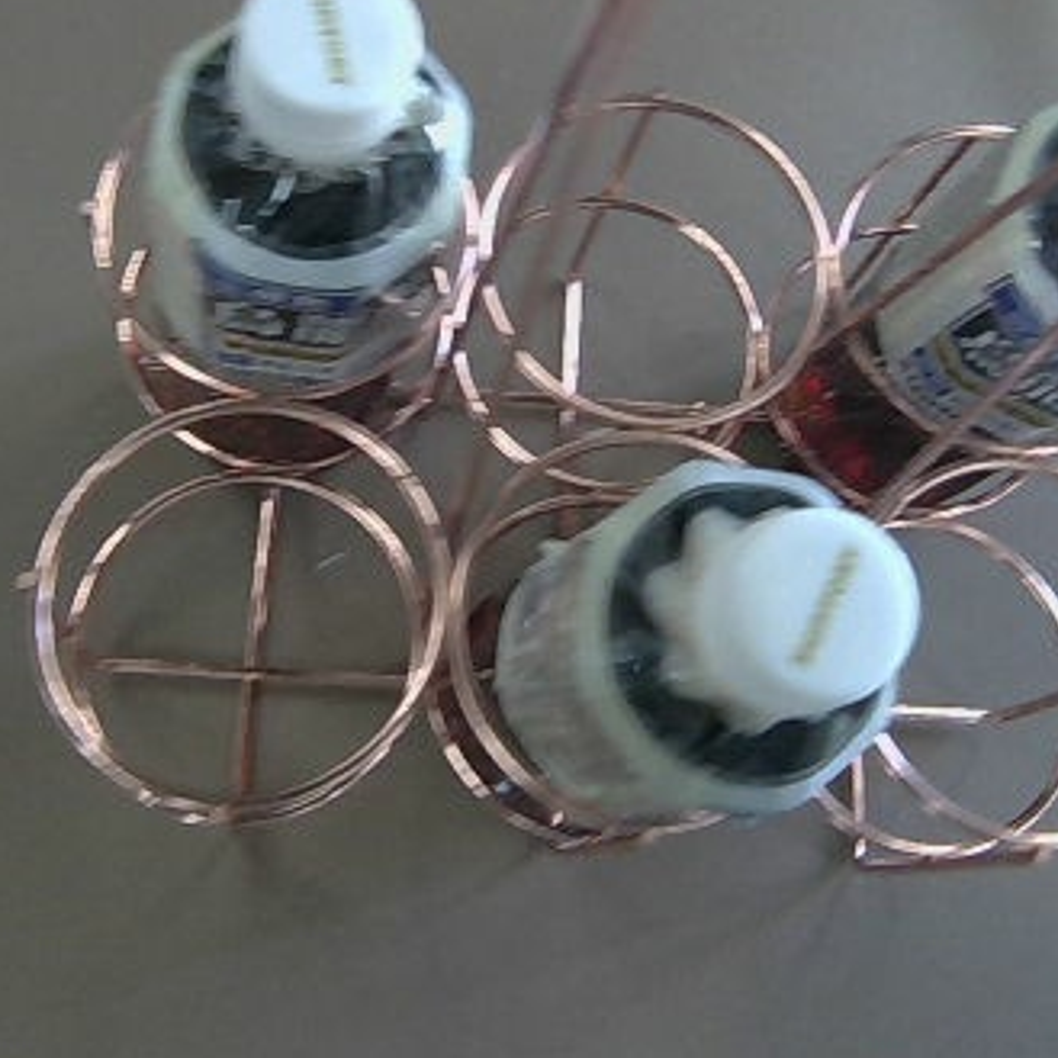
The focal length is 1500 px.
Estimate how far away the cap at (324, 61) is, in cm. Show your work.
Physical size ≈ 3.4 cm
Opposite edges: (233, 61), (419, 61)
Apparent size = 419 − 233 = 186 px
Distance from the camera = focal length × physical size / apparent size = 1500 × 3.4 / 186 = 27.4 cm
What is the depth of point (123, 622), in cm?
39.2
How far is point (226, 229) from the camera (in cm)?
29.9
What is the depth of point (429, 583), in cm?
40.4
